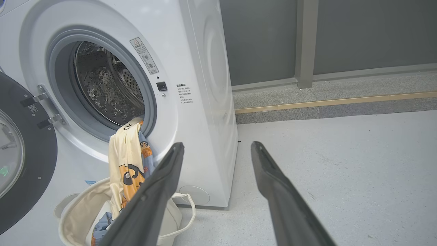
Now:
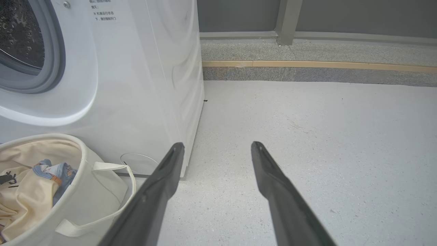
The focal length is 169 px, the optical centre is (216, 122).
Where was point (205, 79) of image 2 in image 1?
[237, 123]
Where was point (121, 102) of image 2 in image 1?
[187, 146]
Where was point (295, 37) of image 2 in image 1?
[314, 80]
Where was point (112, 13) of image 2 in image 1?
[190, 99]
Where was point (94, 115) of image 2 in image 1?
hidden
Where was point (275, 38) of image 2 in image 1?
[295, 83]
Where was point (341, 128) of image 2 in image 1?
[372, 158]
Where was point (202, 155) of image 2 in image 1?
[241, 188]
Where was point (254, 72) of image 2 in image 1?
[280, 114]
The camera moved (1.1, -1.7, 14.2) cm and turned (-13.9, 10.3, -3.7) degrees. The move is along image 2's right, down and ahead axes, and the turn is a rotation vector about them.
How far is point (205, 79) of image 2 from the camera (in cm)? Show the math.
In image 1: (237, 123)
Lens distortion: small
Corrected for the turn = (237, 123) rotated by (13.9, -10.3, 3.7) degrees = (208, 82)
Parallax in x = 208 - 205 = 3 px, too small to triangulate
Depth: about 96.7 cm
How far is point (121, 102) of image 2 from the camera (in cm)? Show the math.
In image 1: (187, 146)
Lens distortion: small
Corrected for the turn = (187, 146) rotated by (13.9, -10.3, 3.7) degrees = (154, 102)
Parallax in x = 154 - 121 = 33 px
Pixels from centre = 154 - 216 = -62 px
Depth = (focal length * move right - pixels from centre * move ahead) / parallax = (169 * 1.1 - (-62) * 14.2) / 33 = (185.9 - (-880.4)) / 33 = 1066.3 / 33 = 32.3 cm
